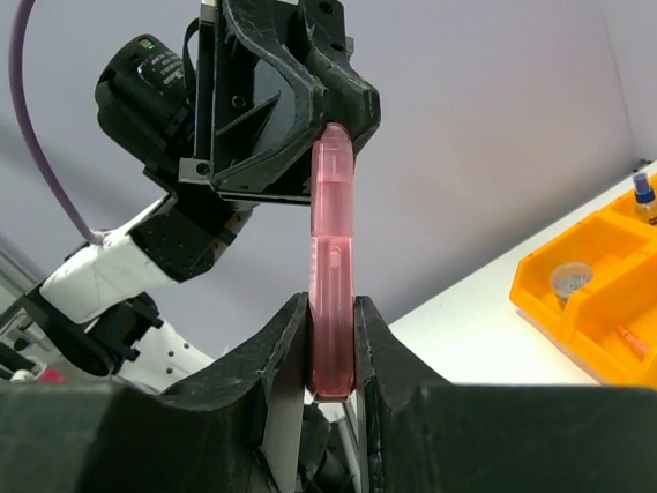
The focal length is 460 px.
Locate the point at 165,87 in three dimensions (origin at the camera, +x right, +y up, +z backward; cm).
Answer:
(-9.6, 9.4, -27.2)

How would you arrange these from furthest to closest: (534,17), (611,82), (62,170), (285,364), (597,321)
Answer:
(611,82) → (534,17) → (62,170) → (597,321) → (285,364)

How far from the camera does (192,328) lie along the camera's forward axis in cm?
81.2

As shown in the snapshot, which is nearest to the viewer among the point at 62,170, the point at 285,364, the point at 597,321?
the point at 285,364

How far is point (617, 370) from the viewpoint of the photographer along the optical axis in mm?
488

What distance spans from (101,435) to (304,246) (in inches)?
29.85

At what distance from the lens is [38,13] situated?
58.5 cm

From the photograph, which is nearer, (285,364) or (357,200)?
(285,364)

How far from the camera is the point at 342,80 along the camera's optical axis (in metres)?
0.161

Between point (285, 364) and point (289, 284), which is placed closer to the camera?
point (285, 364)

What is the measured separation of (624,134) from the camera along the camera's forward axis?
2.673ft

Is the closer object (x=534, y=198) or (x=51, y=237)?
(x=51, y=237)

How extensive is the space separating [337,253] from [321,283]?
0.010 metres

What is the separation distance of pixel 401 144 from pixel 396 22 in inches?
7.29

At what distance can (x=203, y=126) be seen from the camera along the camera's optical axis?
221mm

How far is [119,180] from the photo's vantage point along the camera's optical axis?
2.228 feet

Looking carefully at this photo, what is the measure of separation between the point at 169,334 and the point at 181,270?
20.9 cm

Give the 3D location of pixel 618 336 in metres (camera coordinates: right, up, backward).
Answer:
(0.373, -0.116, -0.562)

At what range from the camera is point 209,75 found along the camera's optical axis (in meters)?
0.224

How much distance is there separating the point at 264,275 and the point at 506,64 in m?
0.539

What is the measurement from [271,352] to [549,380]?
586 millimetres

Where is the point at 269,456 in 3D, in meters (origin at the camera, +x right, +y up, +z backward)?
(-0.010, -0.036, -0.077)

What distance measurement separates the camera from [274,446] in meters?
0.081
